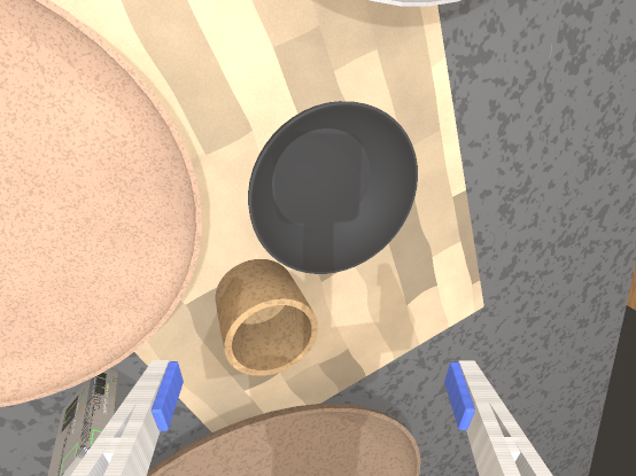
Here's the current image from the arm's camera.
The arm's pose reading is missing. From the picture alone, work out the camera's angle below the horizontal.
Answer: 56°.
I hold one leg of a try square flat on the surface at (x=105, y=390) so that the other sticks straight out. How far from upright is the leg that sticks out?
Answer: 90°.
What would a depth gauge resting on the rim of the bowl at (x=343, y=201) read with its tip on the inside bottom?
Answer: 21 mm.
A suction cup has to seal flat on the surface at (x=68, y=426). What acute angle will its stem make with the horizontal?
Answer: 0°.
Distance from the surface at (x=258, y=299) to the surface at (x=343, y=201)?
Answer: 70 mm.
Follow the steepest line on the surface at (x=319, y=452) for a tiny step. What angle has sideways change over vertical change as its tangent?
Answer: 90°.
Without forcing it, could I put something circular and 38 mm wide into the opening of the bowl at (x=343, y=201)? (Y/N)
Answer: Y.
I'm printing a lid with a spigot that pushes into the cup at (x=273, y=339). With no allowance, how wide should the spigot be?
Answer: 40 mm.
